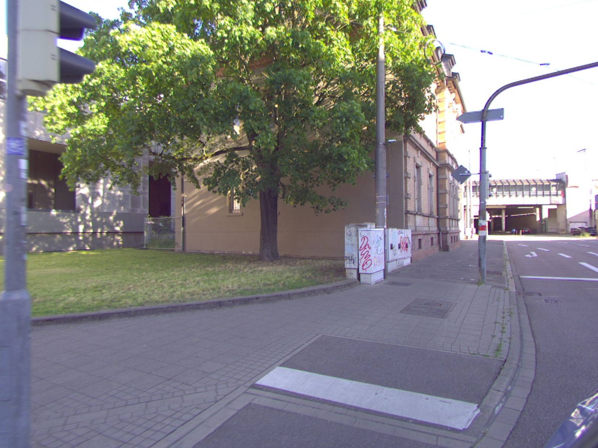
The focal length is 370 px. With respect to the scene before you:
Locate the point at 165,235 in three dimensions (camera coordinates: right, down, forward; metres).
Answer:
(-10.58, 0.90, 29.31)

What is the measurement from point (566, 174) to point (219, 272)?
267 ft

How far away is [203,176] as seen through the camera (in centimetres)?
1059

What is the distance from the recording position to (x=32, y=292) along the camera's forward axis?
24.5ft

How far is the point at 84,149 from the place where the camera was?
443 inches

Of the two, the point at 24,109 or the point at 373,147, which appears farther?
the point at 373,147

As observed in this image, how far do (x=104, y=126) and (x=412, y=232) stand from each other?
1237cm

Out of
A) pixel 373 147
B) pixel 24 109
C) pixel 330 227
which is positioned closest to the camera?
pixel 24 109

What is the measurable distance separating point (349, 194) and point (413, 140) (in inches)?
139

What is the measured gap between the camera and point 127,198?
86.1ft

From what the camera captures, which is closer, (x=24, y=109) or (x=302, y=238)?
(x=24, y=109)

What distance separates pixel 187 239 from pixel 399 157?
12.7 metres

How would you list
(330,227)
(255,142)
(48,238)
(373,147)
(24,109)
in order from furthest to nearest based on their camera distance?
(48,238)
(330,227)
(373,147)
(255,142)
(24,109)

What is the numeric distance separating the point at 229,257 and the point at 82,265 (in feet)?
18.3

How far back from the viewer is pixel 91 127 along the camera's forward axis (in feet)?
36.5

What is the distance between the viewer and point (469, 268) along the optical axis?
44.6 ft

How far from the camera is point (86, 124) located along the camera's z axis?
10.9 metres

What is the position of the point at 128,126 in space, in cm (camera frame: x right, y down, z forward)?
(-460, -253, 994)

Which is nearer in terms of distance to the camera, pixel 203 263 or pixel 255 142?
pixel 255 142

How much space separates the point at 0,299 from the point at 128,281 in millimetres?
2486

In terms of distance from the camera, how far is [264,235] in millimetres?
14347

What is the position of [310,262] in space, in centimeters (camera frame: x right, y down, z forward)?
(41, 132, 1329)

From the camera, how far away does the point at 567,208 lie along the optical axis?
71831 mm
